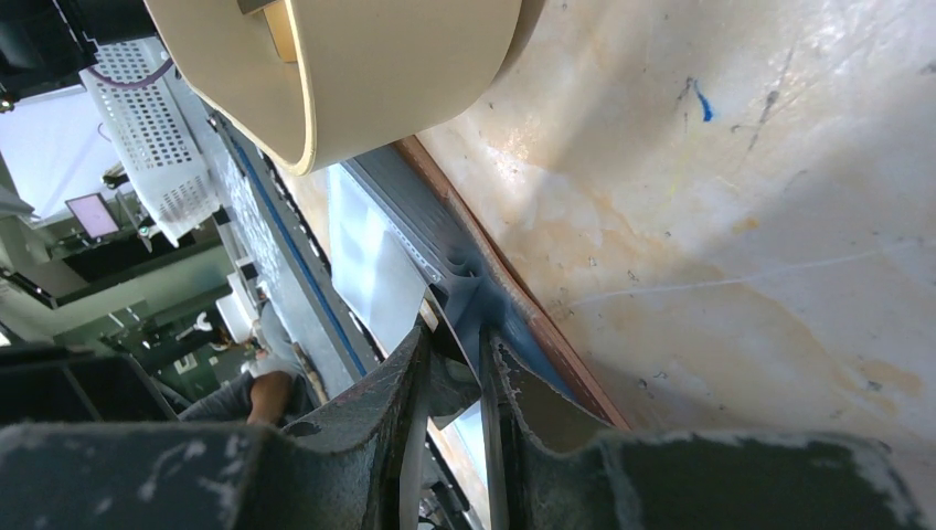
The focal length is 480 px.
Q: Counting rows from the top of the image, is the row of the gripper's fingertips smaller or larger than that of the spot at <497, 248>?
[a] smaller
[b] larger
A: [b]
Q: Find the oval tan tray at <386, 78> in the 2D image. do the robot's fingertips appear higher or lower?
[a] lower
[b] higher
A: [a]
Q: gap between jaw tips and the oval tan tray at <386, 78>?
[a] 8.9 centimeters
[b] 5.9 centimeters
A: [a]
